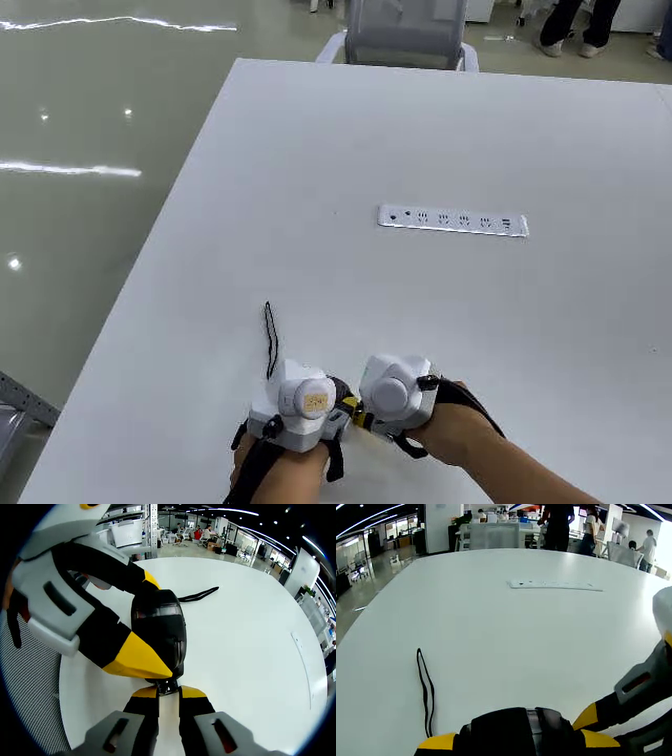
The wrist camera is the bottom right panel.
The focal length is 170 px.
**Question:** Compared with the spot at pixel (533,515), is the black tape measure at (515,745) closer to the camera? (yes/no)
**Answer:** yes

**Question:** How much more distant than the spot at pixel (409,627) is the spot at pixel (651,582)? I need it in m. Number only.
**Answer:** 0.454

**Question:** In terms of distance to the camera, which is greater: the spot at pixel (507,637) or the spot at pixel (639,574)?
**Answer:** spot at pixel (639,574)

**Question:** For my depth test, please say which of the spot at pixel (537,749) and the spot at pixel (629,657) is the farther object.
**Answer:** spot at pixel (629,657)

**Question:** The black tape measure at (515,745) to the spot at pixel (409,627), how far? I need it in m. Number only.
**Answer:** 0.306

